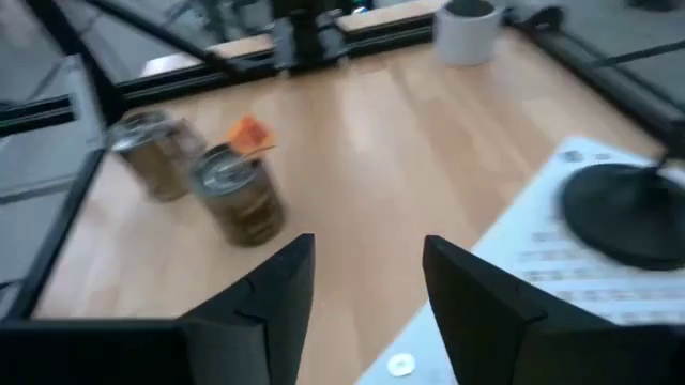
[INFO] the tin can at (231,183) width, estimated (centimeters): 6
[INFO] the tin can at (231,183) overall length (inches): 4
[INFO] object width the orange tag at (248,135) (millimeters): 39
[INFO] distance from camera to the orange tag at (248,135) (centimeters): 35
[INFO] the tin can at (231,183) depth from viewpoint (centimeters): 32
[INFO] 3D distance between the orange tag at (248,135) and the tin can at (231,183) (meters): 0.06
